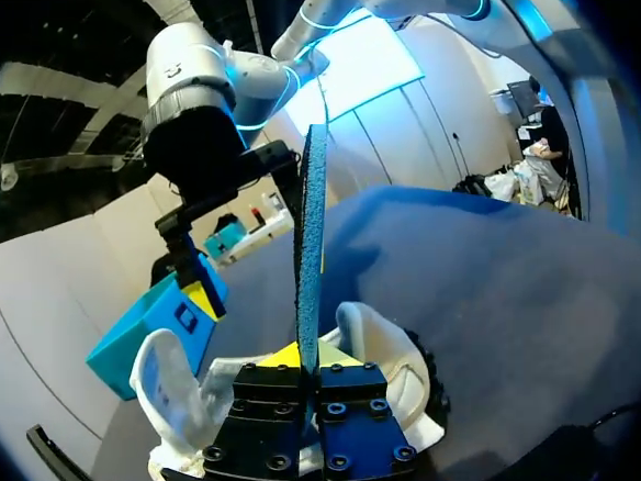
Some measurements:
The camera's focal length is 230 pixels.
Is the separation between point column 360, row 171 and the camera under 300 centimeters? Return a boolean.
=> true
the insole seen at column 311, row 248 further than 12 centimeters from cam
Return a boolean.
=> false
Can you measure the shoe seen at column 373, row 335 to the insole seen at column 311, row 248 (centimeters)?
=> Looks like 5.4 centimeters.
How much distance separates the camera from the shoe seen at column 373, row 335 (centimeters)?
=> It's 10.4 centimeters away.
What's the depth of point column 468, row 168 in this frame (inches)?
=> Around 80.3 inches.
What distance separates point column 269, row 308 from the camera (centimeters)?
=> Depth: 43.1 centimeters.
